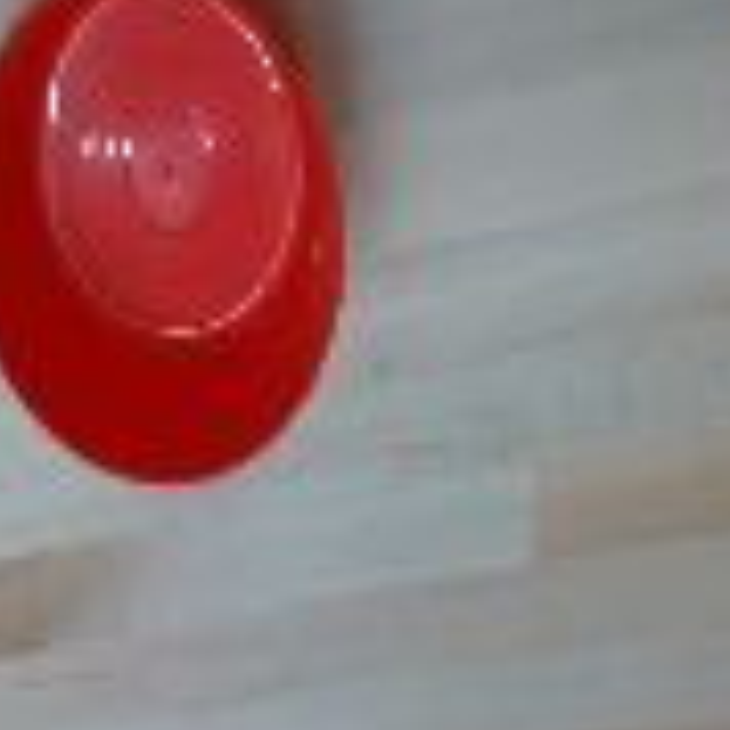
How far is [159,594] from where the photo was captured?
0.398 metres

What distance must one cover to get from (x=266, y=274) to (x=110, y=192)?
2.31 inches

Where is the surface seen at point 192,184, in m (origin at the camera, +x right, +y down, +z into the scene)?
(-0.061, -0.048, 0.353)

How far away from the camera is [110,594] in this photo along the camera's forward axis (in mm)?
398

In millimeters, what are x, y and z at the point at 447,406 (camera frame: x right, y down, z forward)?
(31, 11, 379)

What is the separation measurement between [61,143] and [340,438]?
0.421ft

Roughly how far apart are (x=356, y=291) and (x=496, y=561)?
105mm

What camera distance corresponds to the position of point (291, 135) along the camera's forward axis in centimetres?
34.6

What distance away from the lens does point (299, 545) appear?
39.5cm

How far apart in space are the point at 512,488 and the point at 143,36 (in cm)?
18.5

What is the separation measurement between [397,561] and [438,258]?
3.83 inches

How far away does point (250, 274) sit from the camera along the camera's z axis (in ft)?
1.187

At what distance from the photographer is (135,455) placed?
33.7cm

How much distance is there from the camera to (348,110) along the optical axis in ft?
1.110

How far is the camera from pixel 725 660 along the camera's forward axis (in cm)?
42.7

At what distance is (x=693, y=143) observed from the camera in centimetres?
34.9

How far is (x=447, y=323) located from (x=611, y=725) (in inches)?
6.26

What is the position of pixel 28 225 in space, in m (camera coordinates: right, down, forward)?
(-0.115, -0.036, 0.343)
